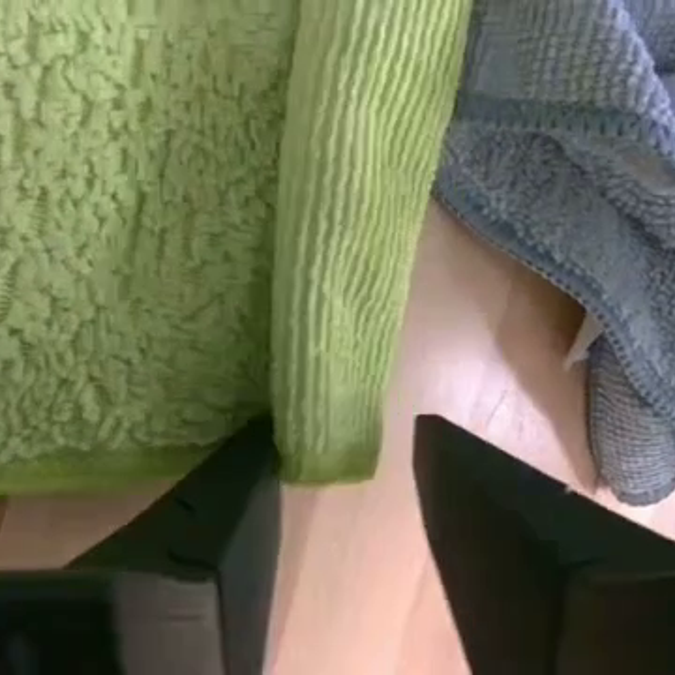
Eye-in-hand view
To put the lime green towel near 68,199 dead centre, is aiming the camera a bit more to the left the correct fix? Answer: yes
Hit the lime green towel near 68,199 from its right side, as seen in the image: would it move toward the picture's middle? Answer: no
